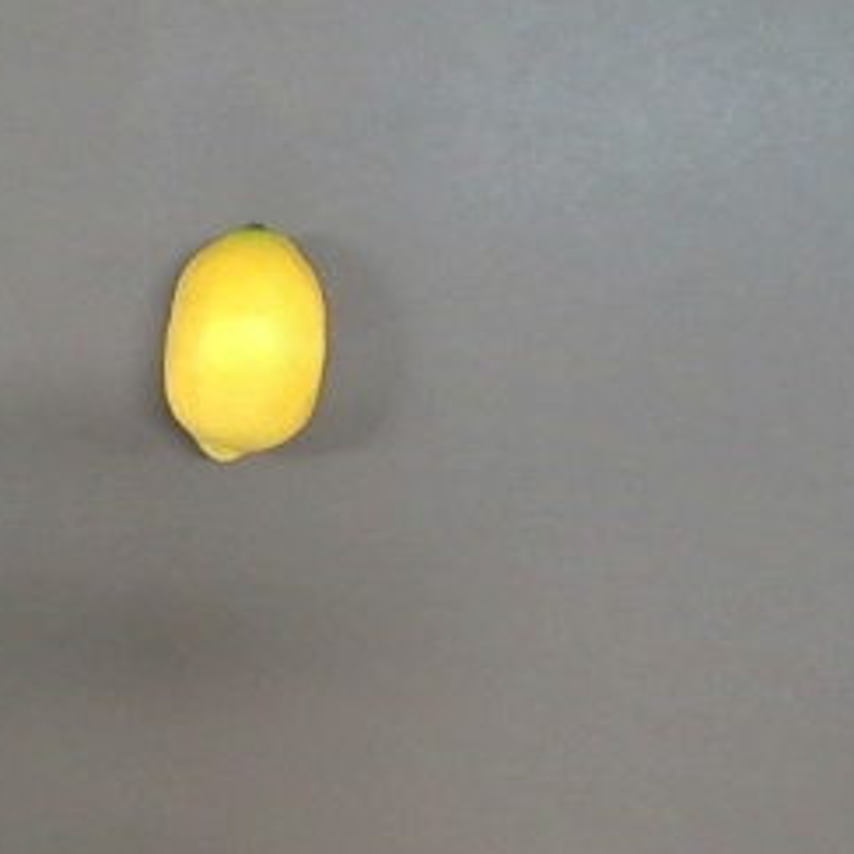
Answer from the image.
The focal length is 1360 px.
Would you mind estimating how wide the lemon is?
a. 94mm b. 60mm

b

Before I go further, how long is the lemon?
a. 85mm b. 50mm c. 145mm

a

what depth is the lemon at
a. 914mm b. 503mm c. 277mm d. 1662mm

b

